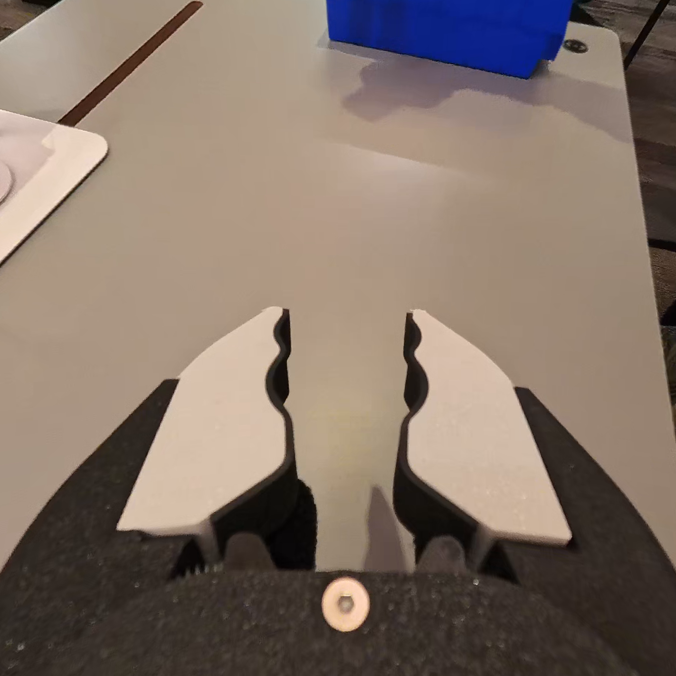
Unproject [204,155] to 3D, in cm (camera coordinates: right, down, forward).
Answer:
(-13.3, -18.4, 39.2)

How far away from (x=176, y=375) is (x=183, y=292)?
7.2 centimetres

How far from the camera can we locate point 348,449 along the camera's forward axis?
0.25 meters

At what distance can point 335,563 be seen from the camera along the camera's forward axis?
0.22m

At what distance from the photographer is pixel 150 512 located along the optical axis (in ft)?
0.21

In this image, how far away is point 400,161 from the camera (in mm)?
396

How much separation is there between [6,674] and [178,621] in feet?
0.07

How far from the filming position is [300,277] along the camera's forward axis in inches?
12.60

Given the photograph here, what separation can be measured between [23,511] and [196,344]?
0.455ft

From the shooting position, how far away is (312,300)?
30.9 cm

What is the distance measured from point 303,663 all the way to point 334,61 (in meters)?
0.59

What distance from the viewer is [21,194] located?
1.156 ft

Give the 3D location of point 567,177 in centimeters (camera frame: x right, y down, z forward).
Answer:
(23.8, -16.6, 39.1)

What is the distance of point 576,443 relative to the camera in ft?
0.25

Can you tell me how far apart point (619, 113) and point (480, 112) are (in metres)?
0.17

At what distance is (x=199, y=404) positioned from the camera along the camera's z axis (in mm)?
86

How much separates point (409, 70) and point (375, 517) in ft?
1.69

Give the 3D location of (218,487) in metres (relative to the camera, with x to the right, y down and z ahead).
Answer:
(-0.021, 0.026, 0.068)
